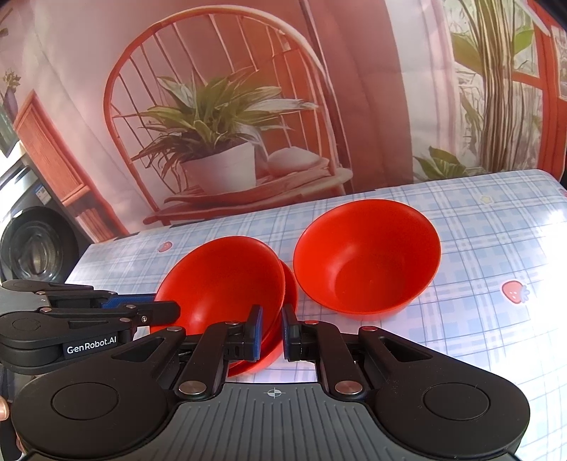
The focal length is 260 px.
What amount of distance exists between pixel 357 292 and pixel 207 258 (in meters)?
0.134

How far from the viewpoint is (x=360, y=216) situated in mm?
237

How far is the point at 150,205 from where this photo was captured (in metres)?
0.567

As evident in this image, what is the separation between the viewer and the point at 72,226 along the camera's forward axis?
1156mm

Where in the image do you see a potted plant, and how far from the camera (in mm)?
[213,142], 425 mm

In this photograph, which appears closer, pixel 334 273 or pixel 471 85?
pixel 334 273

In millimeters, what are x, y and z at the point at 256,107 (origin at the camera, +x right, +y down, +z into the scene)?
(-23, -220, 377)

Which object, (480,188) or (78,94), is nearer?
(480,188)

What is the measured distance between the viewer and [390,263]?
22.8 centimetres

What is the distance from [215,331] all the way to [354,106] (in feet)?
1.299

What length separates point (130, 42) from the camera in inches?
11.37

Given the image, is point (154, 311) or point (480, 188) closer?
point (154, 311)

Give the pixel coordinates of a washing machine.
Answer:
[35, 248]

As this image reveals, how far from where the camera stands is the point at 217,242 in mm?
202

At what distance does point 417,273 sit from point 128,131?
51.5 centimetres

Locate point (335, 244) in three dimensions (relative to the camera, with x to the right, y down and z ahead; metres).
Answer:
(0.061, -0.003, 0.245)

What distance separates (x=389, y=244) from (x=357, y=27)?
11.93 inches

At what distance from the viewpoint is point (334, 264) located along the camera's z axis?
9.67 inches

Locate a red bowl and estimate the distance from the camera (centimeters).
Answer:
[227,280], 21.1 centimeters

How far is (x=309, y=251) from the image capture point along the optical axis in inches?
9.19
